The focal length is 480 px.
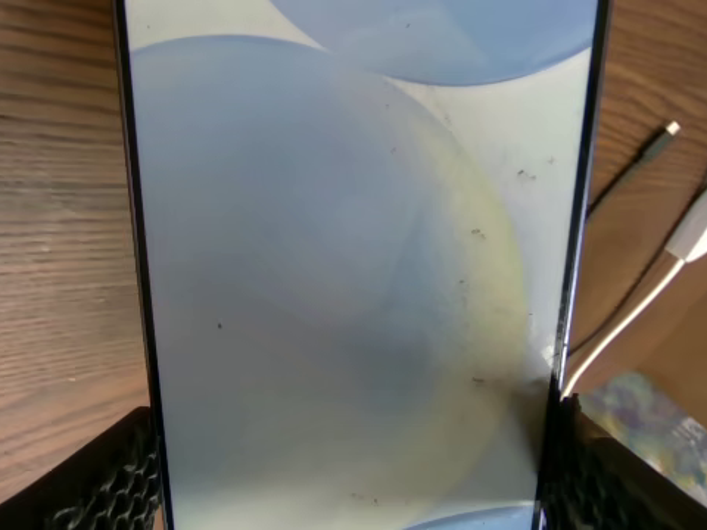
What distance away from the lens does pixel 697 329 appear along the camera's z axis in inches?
30.65

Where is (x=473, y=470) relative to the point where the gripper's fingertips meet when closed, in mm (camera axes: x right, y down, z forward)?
(28, 7, 0)

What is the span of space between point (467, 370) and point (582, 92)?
0.051 metres

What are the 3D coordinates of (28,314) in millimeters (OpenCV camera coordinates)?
(-111, 17, 158)

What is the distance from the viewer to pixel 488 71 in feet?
0.244

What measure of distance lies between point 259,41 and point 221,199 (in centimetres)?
2.4

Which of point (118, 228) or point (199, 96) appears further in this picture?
point (118, 228)

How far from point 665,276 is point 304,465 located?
57.7 centimetres

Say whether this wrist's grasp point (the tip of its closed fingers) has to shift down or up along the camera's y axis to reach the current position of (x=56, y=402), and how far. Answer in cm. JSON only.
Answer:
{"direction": "down", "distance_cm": 2.2}

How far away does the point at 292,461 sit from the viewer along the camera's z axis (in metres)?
0.092

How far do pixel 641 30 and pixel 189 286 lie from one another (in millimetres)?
274

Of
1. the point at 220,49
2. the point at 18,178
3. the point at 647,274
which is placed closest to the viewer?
the point at 220,49

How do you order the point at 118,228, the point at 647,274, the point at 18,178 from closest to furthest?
the point at 18,178 < the point at 118,228 < the point at 647,274

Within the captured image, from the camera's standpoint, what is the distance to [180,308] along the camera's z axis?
80 millimetres

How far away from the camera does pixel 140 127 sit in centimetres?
7.2

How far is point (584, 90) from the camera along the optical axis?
0.252 feet

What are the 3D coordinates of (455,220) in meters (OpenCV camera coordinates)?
(0.017, -0.008, 0.081)

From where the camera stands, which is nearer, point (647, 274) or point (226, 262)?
point (226, 262)

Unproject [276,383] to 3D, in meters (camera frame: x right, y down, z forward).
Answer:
(-0.014, 0.022, 0.087)

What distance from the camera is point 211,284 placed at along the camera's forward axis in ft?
0.263

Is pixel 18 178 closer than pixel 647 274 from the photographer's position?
Yes

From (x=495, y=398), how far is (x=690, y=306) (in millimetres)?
833

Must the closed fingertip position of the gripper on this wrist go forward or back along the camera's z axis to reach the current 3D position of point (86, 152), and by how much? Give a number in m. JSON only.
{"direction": "forward", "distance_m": 0.043}

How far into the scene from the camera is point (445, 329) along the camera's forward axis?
0.282 ft

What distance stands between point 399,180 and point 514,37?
2.7 centimetres

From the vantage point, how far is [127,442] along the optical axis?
0.249 ft

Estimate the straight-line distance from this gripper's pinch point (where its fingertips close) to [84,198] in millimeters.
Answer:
109
